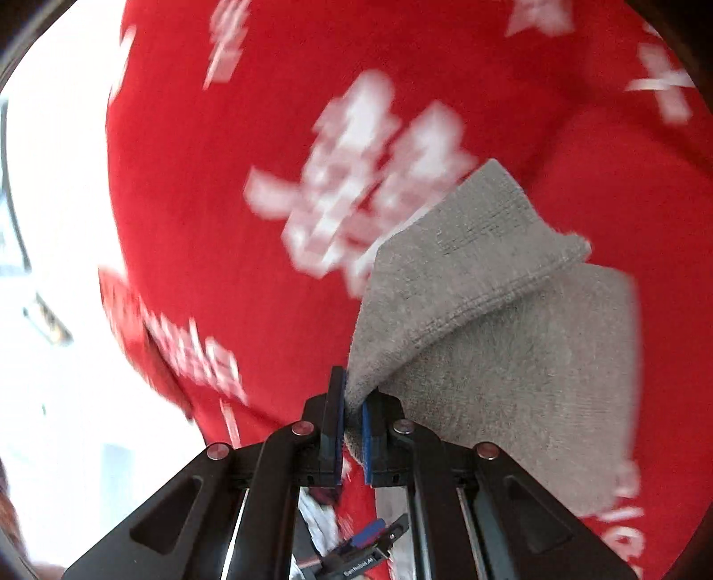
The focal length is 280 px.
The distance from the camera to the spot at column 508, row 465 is 61 mm.
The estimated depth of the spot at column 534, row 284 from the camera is 93 mm.
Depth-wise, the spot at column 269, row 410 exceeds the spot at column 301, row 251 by 209 mm.
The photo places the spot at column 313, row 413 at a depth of 96 mm.
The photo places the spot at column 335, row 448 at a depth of 80 mm.
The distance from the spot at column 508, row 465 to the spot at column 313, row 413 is 70 mm.
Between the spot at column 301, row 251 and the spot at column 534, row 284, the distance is 211 mm.
